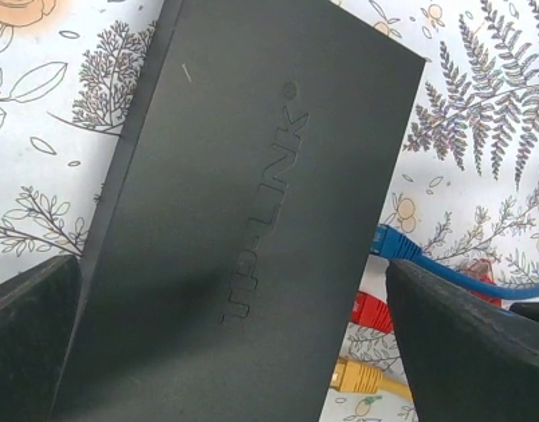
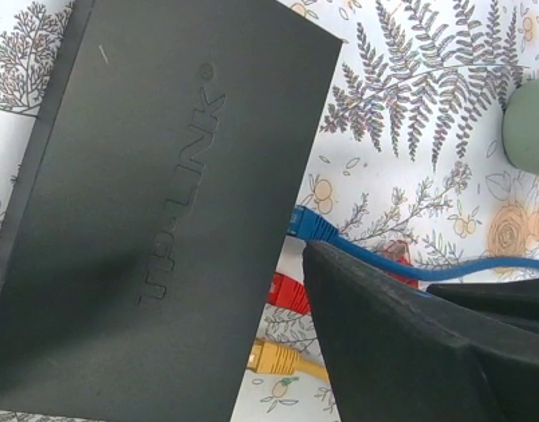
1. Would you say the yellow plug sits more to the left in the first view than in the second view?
No.
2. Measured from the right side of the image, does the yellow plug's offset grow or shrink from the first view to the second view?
Grow.
